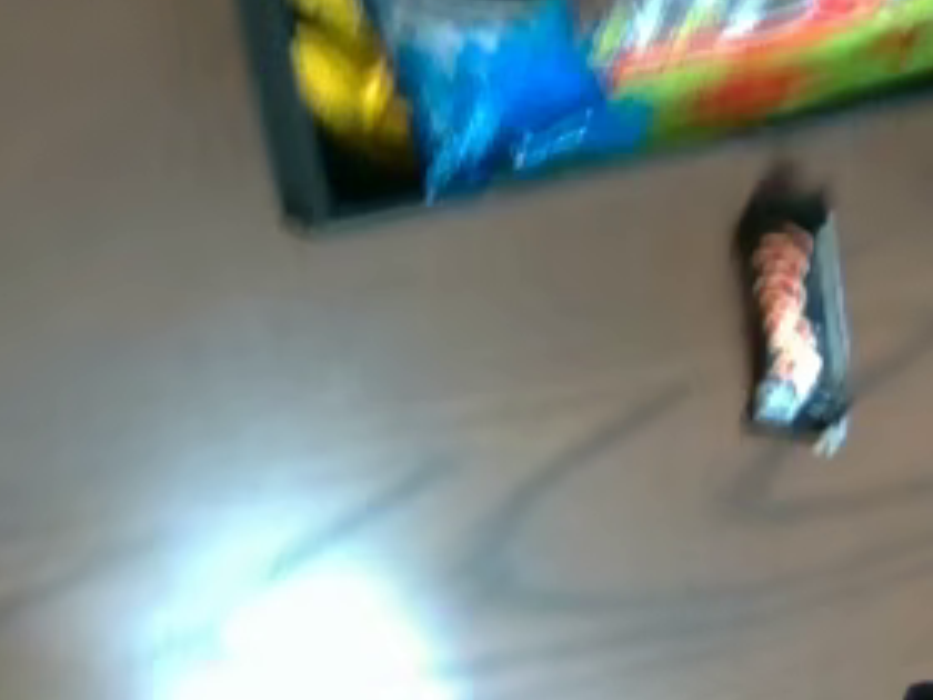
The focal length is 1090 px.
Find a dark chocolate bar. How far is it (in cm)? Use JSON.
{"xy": [784, 231], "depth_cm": 34.4}
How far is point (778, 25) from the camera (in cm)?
26.4
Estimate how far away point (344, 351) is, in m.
0.347
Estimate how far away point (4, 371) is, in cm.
33.3
